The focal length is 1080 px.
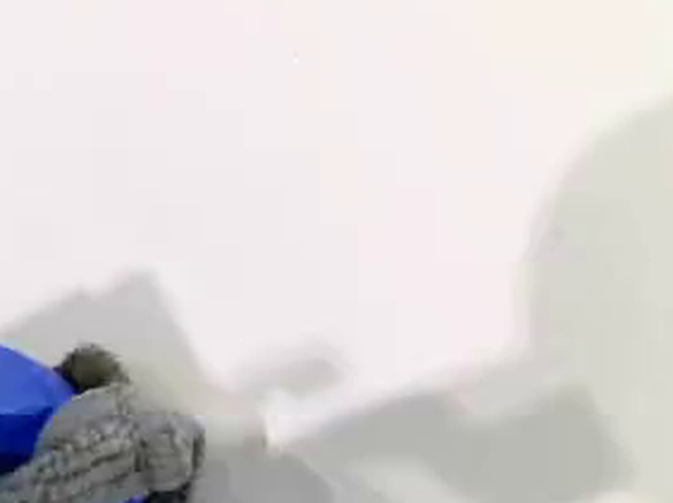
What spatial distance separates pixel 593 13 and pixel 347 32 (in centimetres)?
2.6

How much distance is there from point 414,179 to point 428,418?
31 millimetres

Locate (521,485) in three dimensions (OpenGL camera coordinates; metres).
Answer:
(0.023, -0.029, -0.137)

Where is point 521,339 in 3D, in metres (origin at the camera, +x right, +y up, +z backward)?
(0.022, -0.011, -0.131)

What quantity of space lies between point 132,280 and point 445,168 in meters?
0.044

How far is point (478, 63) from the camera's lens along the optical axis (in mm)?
123

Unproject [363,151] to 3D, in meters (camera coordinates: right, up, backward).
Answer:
(0.003, 0.012, -0.130)

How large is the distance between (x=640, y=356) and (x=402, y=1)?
4.9 cm

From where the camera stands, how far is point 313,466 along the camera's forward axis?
14.4cm

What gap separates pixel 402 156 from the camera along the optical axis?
129 millimetres

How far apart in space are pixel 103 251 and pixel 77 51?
2.6 centimetres

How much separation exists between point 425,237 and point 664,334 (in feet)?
0.095

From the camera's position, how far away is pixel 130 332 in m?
0.145

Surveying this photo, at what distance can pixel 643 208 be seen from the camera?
0.405 ft

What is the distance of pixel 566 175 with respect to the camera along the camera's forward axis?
124mm

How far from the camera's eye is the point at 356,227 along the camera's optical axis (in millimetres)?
133

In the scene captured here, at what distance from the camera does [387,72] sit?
126mm

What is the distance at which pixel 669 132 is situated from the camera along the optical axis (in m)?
0.120
